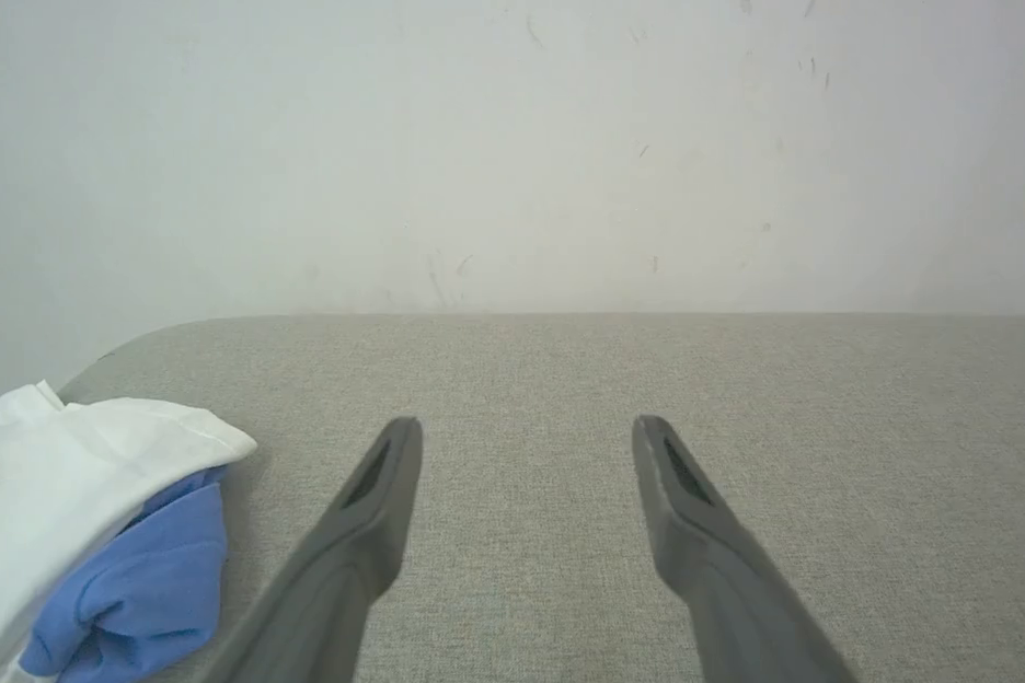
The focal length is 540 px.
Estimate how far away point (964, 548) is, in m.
0.267
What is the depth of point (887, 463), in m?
0.317
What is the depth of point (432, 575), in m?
0.255
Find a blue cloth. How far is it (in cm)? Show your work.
Position in the image: (128, 617)
Endpoints: (101, 550), (194, 649)
Size in the image = sqrt((194 - 101)^2 + (649 - 550)^2) = 136 px
Physical size: about 5.3 cm
Distance = focal length * physical size / size in the image = 540 * 5.3 / 136 = 21.0 cm
